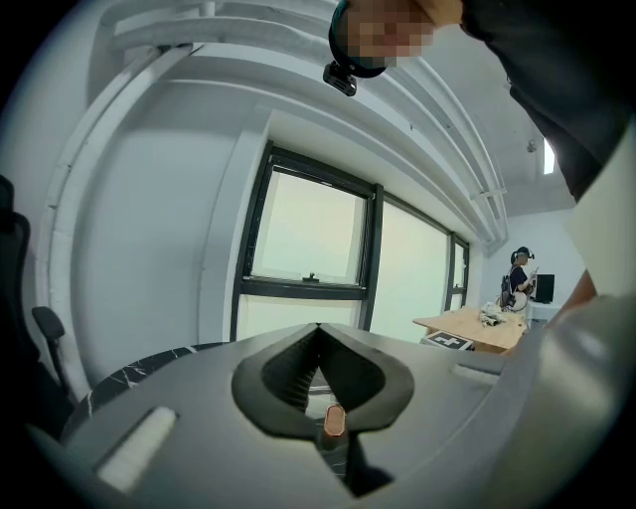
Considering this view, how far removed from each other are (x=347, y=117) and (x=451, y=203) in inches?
56.52

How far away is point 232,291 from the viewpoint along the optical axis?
0.687m

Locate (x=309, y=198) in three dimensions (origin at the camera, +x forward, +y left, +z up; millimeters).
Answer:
(1013, 53, 373)

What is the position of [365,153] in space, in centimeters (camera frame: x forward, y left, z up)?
(83.3, -30.7, 62.6)

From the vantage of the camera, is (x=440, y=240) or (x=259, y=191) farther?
(x=440, y=240)

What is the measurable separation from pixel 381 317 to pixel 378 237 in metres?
0.723

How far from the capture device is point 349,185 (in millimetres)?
1060

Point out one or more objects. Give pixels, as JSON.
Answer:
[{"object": "knob", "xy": [335, 421]}]

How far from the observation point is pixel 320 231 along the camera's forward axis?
41.14 inches

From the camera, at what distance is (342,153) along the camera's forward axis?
0.874 metres

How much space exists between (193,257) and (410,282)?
1739 mm

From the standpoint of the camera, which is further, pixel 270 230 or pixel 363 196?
pixel 363 196

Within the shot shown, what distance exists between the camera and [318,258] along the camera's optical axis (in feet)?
3.410

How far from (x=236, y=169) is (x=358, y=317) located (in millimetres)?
1213

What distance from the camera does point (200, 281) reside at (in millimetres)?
460

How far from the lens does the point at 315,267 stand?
1.030m

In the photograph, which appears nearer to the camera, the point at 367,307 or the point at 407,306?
the point at 367,307

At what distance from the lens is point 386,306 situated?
124.5 centimetres
